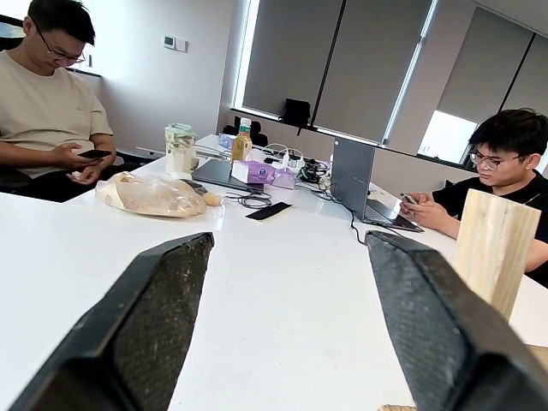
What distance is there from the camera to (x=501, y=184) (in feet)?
3.002

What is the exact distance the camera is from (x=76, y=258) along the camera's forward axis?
35.3cm

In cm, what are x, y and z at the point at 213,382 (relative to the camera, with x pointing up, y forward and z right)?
(-14.9, 24.4, -6.5)

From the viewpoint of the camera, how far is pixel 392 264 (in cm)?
7.6

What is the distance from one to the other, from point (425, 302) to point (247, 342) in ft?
0.886

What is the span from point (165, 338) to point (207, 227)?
1.601ft

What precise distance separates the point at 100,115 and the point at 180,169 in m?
0.592

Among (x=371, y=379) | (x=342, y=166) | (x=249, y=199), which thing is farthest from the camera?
(x=342, y=166)

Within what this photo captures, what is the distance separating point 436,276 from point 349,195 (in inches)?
34.49

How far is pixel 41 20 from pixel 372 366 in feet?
4.294

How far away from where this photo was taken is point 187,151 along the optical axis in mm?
773

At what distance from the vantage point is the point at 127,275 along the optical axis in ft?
0.208

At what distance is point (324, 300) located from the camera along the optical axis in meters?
0.402

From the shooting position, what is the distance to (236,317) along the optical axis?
32.6 cm

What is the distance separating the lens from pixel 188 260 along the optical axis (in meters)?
0.081

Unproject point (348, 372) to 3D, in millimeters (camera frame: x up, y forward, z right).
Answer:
(-167, 291, 73)

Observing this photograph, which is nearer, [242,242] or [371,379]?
[371,379]

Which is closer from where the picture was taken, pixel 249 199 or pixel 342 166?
pixel 249 199

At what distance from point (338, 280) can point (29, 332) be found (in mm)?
408

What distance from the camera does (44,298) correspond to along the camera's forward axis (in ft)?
0.925

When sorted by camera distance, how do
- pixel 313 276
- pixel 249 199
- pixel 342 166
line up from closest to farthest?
pixel 313 276
pixel 249 199
pixel 342 166

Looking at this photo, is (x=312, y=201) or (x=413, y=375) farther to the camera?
(x=312, y=201)

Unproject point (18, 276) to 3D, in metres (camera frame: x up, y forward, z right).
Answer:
(-0.063, 0.298, -0.307)
